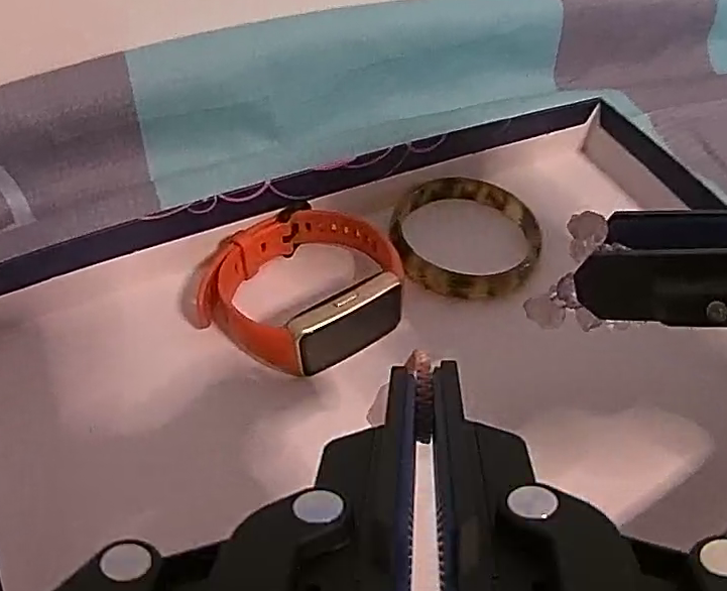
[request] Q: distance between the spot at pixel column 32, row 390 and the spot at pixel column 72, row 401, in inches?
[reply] ~0.7 inches
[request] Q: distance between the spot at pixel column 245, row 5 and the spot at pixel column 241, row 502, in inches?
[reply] ~8.9 inches
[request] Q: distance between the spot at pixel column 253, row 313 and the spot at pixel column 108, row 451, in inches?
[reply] ~2.9 inches
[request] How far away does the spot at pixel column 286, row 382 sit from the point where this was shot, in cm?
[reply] About 20.6 centimeters from the camera.
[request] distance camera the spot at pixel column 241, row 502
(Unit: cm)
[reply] About 17.9 centimeters from the camera.
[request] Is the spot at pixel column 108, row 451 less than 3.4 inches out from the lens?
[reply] No
